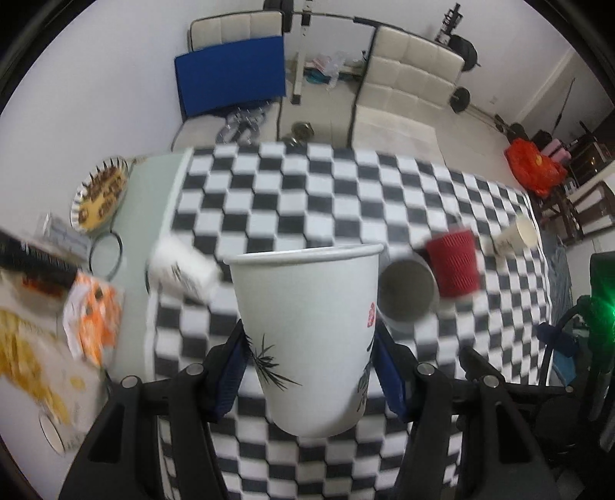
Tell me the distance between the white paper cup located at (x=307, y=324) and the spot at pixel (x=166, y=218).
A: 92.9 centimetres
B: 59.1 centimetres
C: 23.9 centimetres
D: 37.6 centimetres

D

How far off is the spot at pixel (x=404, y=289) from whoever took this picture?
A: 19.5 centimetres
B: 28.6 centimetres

B

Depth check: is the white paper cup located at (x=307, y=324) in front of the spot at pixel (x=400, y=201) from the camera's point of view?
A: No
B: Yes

B

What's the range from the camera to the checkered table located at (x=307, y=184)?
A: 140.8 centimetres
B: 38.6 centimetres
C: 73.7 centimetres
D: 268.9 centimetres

B

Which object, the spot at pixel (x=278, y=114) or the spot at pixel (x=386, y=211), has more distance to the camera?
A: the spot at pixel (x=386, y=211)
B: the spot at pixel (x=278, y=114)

B

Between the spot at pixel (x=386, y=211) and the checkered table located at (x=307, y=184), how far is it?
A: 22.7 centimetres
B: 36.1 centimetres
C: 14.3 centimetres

C

